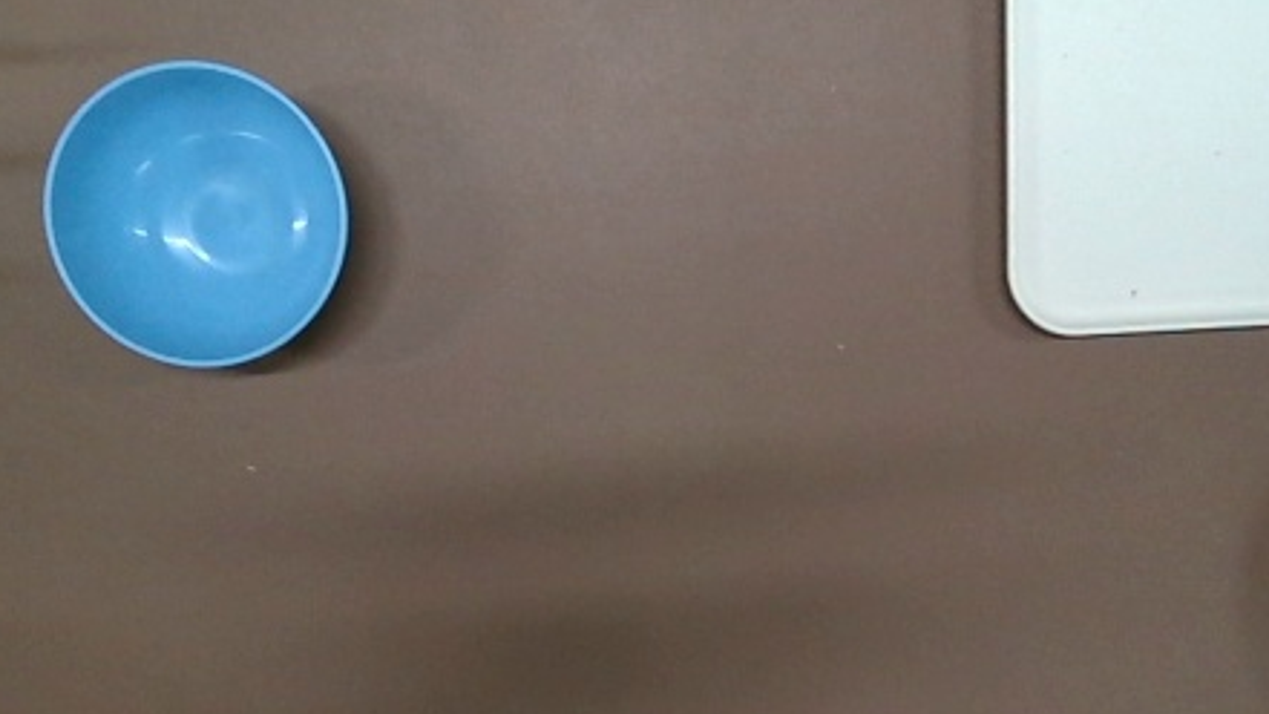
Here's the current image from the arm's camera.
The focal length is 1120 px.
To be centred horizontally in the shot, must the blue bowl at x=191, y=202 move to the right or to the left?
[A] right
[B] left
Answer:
A
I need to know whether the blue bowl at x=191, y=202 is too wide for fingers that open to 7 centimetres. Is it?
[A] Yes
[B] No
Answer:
A
